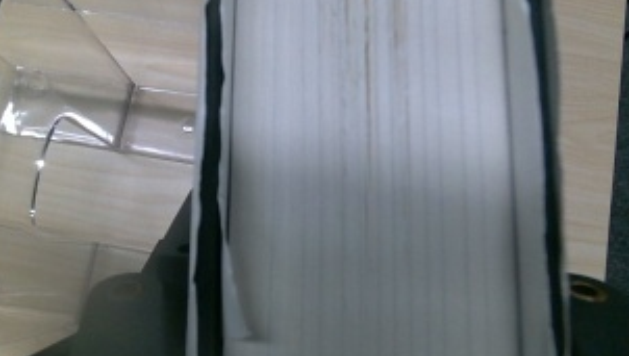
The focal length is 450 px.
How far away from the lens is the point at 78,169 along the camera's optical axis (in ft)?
0.850

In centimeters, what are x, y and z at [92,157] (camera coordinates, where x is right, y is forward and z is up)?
(-13.2, 26.1, 1.2)

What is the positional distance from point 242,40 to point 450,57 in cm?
3.2

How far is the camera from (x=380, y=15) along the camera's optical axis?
0.230 ft

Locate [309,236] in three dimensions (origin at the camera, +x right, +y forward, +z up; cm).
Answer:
(-0.1, 6.6, -0.9)

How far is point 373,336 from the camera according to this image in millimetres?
64

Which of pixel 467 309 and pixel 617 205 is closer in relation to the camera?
pixel 467 309

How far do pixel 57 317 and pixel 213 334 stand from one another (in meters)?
0.230

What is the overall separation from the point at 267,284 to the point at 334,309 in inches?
0.40

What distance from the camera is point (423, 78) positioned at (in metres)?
0.069

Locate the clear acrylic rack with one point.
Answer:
(40,178)

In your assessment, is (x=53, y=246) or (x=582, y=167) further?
(x=582, y=167)

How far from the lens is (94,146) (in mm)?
262

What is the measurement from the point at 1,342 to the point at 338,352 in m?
0.261

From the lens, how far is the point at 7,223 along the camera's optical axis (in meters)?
0.251

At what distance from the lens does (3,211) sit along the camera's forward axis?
252 millimetres

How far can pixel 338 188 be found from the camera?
0.219ft

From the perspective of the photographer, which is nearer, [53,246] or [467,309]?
[467,309]
